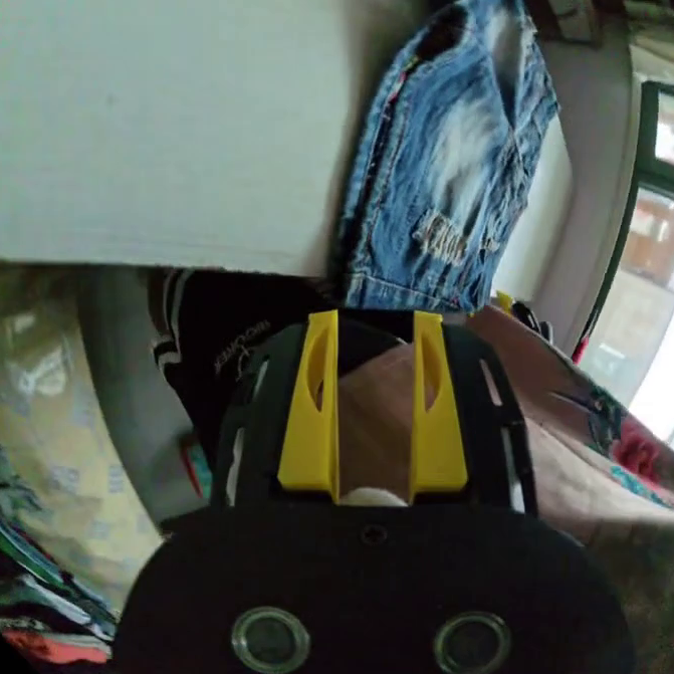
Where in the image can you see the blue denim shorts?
(449,166)

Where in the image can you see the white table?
(159, 76)

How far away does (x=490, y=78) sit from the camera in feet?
0.57

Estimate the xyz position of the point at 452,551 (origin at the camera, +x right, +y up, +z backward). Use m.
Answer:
(0.020, -0.042, -0.043)

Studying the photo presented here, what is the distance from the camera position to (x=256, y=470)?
0.229ft

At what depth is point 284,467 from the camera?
2.77 inches

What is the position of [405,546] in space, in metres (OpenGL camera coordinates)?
(0.012, -0.041, -0.046)

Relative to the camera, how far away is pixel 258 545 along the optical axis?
0.160 feet

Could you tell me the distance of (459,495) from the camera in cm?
5.9

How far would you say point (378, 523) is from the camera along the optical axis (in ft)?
0.17

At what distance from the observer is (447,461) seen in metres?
0.07

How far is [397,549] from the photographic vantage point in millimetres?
46
